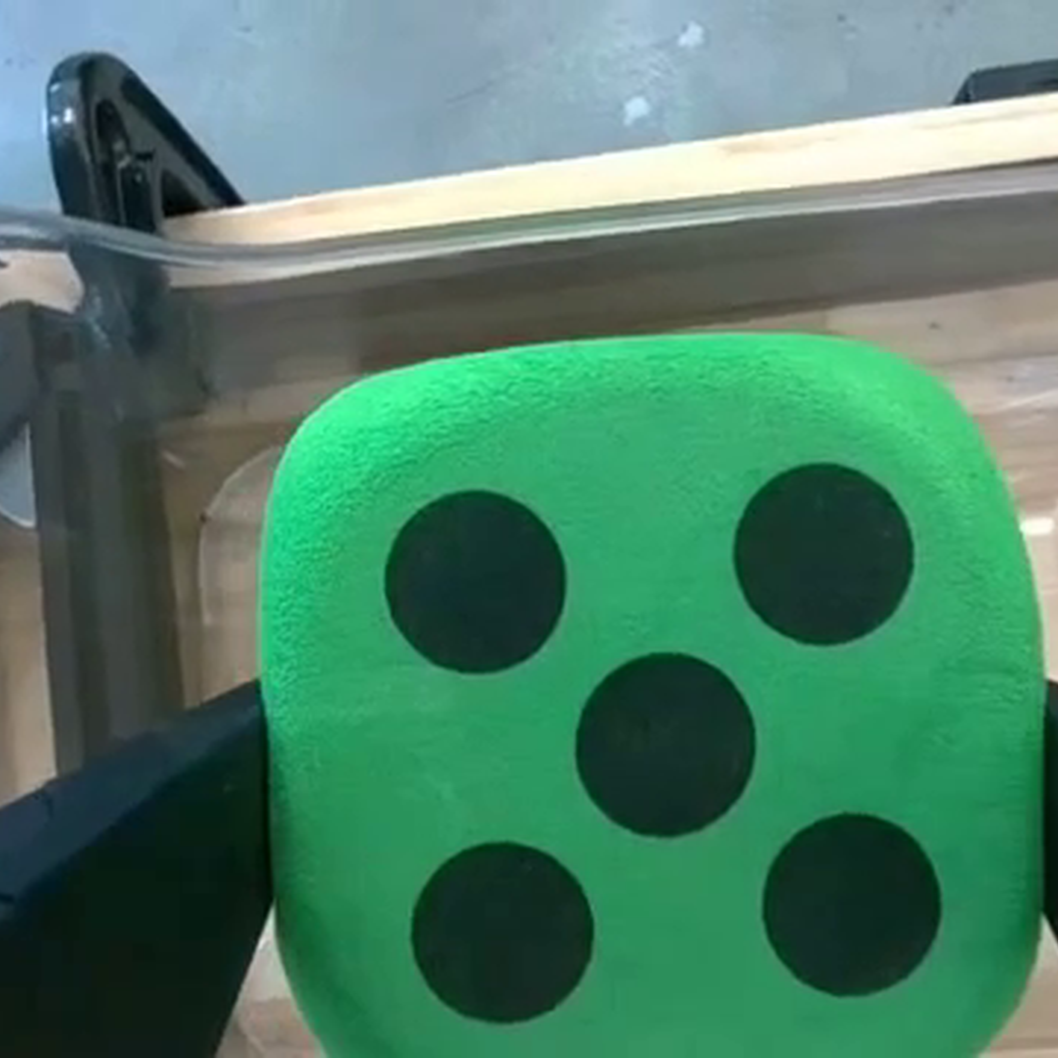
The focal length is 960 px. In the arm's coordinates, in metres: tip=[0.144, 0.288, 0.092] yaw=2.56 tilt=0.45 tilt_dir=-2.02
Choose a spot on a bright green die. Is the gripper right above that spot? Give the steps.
Bright green die: at (650, 695)
Where the gripper would land: (651, 703)
Error right in the picture ~ 0.000 m
Error up in the picture ~ 0.002 m
Picture right, in the arm's axes = (cos(yaw), sin(yaw)) = (cos(2.56), sin(2.56)) = (-0.836, 0.549)
Picture up, in the arm's axes = (-sin(yaw), cos(yaw)) = (-0.549, -0.836)
Move = error right * picture right + error up * picture up = 0.000 * (-0.836, 0.549) + 0.002 * (-0.549, -0.836) = (-0.001, -0.002) m
Target = tip + move = (0.144, 0.288) + (-0.001, -0.002) = (0.143, 0.286) m
Length of the move = sqrt((-0.001)**2 + (-0.002)**2) = 0.002 m
Lined up (within 0.02 m)? 0.002 < 0.02, so yes
